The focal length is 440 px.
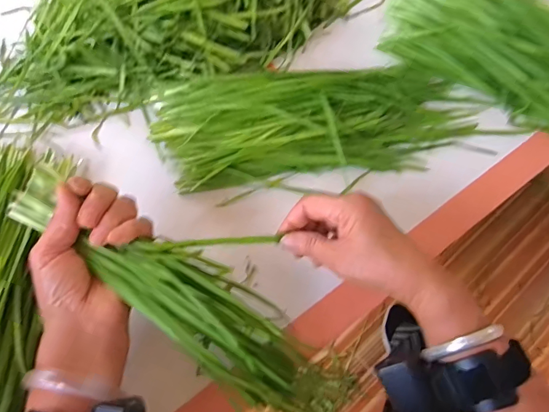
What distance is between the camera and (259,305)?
39.6cm

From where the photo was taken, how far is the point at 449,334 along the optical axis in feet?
1.014

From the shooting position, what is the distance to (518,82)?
1.638 feet

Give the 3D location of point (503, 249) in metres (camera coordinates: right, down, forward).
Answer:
(0.636, 0.120, 1.214)

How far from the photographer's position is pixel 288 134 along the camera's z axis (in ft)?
1.507

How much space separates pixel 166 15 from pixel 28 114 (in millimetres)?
196

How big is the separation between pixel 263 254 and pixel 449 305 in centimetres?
17.6

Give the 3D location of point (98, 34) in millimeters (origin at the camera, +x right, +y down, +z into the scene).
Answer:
(-195, -190, 484)

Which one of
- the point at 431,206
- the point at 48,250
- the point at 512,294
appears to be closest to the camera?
the point at 48,250

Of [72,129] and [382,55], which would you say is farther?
[382,55]

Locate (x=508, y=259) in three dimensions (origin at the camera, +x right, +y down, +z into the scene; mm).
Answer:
(642, 146, 1200)

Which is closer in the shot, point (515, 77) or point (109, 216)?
point (109, 216)

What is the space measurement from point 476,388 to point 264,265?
200 millimetres

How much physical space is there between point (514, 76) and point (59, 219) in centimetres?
49.5

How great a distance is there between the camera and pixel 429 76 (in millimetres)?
530

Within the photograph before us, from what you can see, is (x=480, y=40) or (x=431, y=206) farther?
(x=480, y=40)

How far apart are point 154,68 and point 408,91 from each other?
0.294 metres

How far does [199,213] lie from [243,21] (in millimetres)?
232

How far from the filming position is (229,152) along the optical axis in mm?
448

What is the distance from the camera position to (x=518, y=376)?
294mm

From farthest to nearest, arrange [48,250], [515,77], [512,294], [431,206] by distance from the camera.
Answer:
[512,294] > [515,77] > [431,206] > [48,250]

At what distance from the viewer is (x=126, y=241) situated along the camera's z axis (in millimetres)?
336

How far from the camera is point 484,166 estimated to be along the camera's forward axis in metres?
0.472
